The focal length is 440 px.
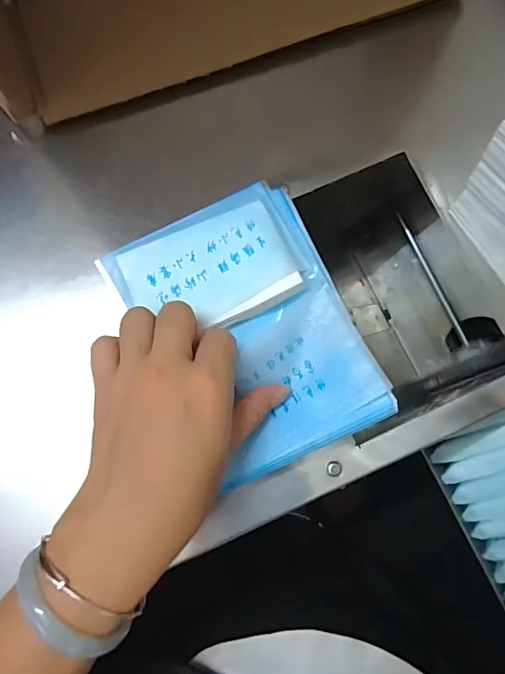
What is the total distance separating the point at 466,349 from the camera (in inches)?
15.59

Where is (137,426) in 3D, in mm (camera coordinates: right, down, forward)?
(-53, 42, 205)

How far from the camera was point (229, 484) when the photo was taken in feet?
0.82

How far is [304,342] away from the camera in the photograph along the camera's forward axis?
27.1 cm

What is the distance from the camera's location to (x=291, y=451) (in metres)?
0.26

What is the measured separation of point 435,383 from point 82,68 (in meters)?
0.39

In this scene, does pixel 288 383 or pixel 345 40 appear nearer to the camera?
pixel 288 383

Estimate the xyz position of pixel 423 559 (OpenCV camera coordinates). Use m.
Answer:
(0.177, 0.231, 0.458)

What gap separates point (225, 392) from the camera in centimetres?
21.7

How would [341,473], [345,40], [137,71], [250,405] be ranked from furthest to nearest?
[345,40] > [137,71] > [341,473] > [250,405]

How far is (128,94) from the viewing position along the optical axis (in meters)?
0.36

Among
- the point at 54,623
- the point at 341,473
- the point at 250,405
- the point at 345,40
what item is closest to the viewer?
the point at 54,623

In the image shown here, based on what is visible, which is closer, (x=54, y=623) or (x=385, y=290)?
(x=54, y=623)

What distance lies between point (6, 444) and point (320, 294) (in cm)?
84.4

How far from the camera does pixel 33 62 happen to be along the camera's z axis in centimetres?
32.4

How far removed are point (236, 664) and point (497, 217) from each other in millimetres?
349

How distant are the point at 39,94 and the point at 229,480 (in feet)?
0.98

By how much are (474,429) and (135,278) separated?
0.29 meters

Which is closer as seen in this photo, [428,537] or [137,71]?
[137,71]

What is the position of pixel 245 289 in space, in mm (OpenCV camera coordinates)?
(-4, -29, 266)

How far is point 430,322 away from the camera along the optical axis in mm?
445

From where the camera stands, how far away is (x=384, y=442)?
28.5 cm

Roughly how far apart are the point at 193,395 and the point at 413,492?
36.7 centimetres
